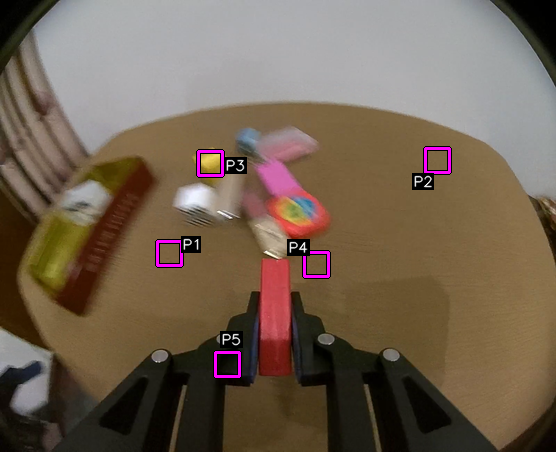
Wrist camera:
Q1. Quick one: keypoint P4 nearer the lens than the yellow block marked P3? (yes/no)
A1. yes

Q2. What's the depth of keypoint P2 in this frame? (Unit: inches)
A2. 9.6

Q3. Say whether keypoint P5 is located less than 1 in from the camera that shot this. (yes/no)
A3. no

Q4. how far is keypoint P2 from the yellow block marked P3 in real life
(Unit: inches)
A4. 12.9

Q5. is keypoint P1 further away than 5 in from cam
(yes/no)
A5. yes

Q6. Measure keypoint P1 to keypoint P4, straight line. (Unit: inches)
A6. 5.8

